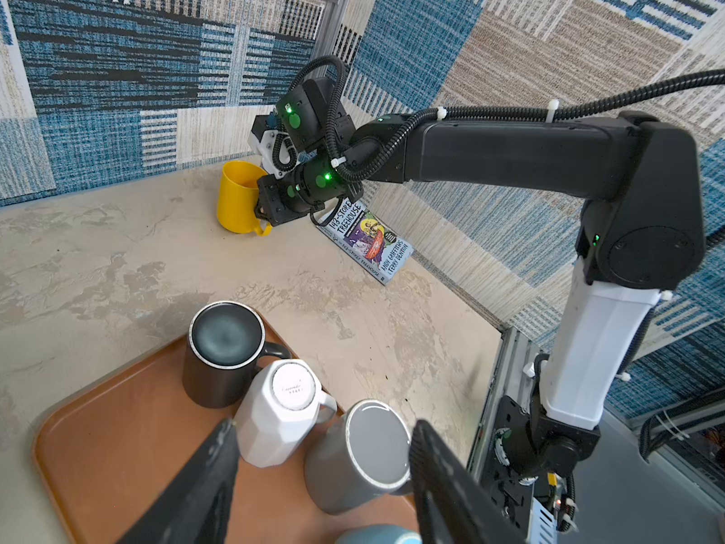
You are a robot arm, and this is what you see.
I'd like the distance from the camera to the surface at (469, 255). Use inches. 29.5
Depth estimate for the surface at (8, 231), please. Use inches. 14.0
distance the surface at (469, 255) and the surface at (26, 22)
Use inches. 32.3
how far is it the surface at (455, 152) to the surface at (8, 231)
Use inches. 22.6
